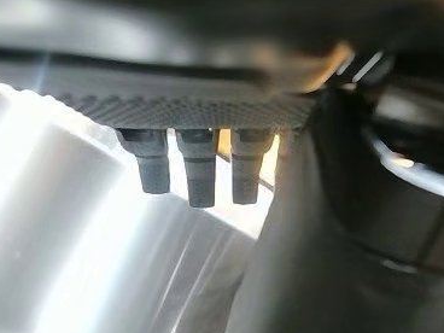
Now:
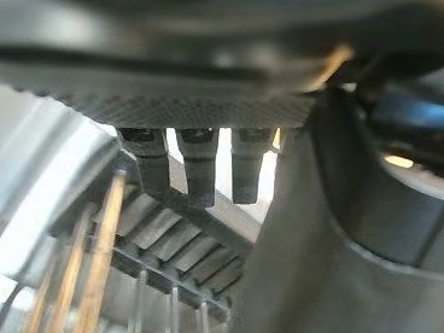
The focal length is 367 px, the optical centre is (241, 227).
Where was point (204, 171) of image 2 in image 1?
on the gripper
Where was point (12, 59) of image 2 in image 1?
on the gripper
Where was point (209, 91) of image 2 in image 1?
on the gripper
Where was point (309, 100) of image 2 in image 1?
on the gripper
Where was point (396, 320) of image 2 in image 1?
on the gripper
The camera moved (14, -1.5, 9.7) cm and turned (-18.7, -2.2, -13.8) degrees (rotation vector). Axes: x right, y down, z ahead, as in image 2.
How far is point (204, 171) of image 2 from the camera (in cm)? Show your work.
Same point in image 1: it moves with the camera, so can't triangulate
Estimated depth ≈ 15.3 cm
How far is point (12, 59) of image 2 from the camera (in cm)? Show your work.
Same point in image 1: it moves with the camera, so can't triangulate
Estimated depth ≈ 5.2 cm
